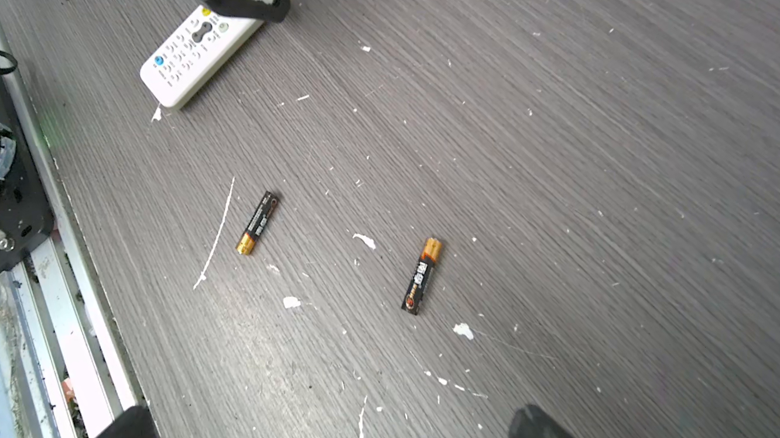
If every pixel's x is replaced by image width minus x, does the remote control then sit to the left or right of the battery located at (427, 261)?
Right

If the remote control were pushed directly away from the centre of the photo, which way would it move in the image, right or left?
Left

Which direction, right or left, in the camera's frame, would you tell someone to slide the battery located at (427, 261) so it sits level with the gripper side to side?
Left

